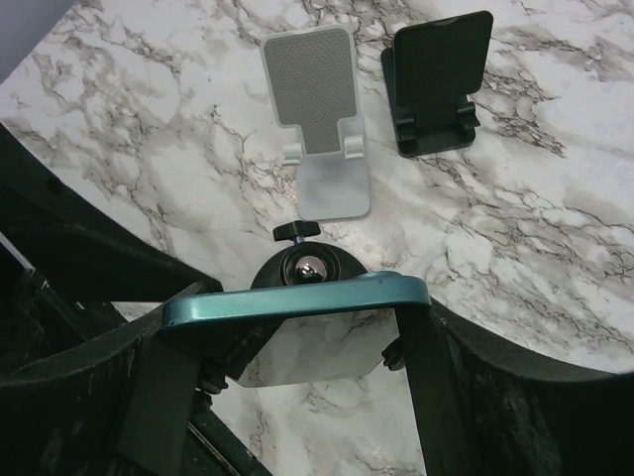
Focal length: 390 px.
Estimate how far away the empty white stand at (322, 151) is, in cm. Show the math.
Actual size ≈ 15.7 cm
Edge pixels: (304, 30), (333, 219)
Size in pixels = √((333 - 304)² + (219 - 30)²) = 191 px
Distance = focal length × actual size / size in pixels = 390 × 15.7 / 191 = 32.1 cm
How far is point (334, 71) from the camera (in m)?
0.275
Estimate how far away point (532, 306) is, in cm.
32.2
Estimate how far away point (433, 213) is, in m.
0.349
